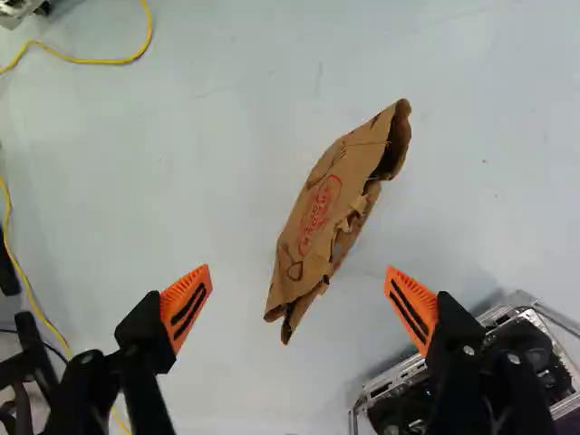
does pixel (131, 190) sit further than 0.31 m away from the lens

Yes

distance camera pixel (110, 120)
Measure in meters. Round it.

Approximately 0.68 m

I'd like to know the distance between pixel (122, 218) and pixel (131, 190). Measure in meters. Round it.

Approximately 0.11 m

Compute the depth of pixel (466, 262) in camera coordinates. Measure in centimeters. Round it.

Approximately 56 cm

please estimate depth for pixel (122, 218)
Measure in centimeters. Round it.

Approximately 72 cm

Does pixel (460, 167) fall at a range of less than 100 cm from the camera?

Yes

